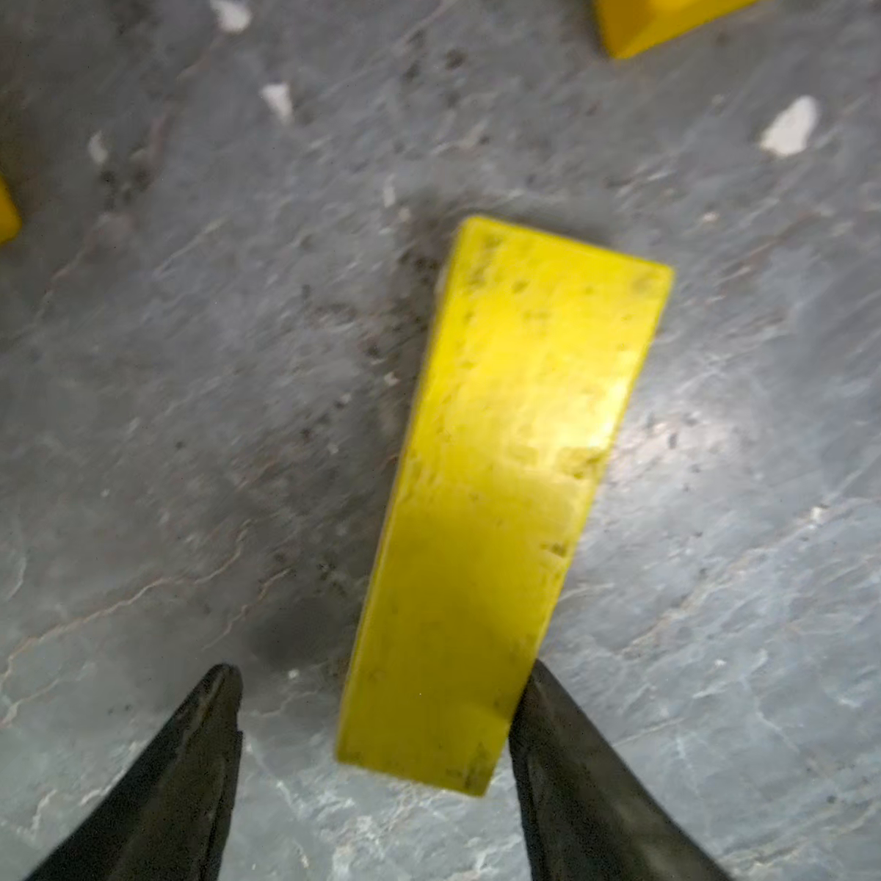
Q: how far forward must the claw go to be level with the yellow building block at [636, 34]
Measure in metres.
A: 0.014 m
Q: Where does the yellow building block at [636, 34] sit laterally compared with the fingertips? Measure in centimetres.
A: right by 3.3 cm
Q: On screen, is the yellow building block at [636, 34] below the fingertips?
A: no
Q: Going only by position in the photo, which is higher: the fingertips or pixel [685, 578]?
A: pixel [685, 578]
